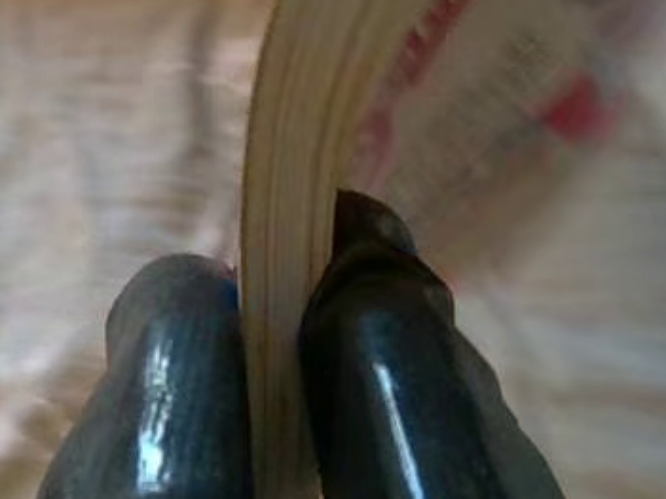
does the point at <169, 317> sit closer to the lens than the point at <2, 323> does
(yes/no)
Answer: Yes
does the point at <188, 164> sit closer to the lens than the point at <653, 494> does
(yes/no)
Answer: No
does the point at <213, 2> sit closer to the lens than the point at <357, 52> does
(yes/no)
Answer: No
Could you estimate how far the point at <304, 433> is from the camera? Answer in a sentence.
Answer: It's roughly 83 millimetres from the lens.
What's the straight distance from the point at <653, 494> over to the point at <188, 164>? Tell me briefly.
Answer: Estimated: 283 millimetres.
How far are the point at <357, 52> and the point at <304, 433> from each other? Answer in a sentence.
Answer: It comes to 41 millimetres.
